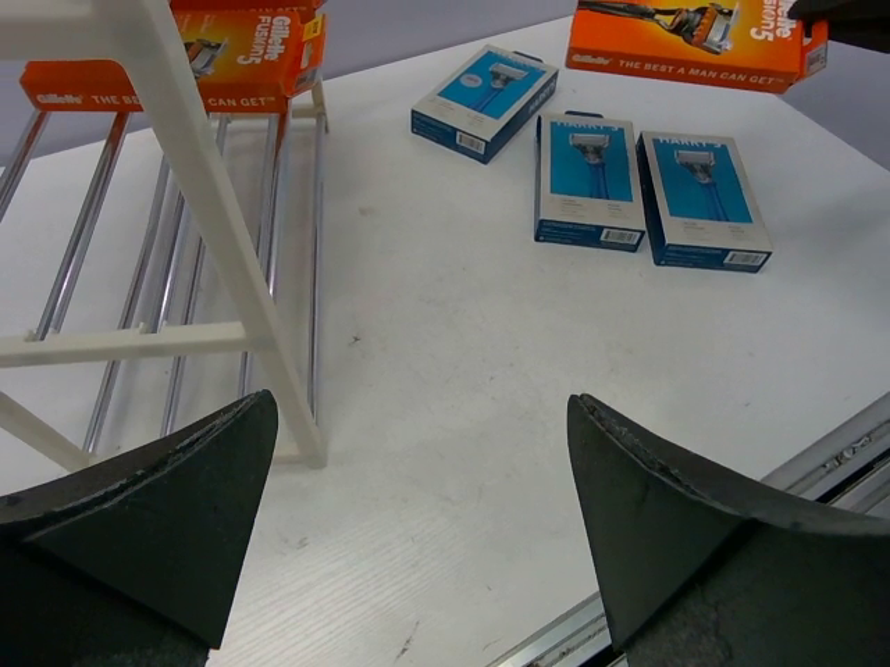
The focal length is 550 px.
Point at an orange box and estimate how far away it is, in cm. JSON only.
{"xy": [748, 47], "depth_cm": 41.9}
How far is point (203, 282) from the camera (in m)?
0.547
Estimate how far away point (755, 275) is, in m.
0.578
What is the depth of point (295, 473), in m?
0.445
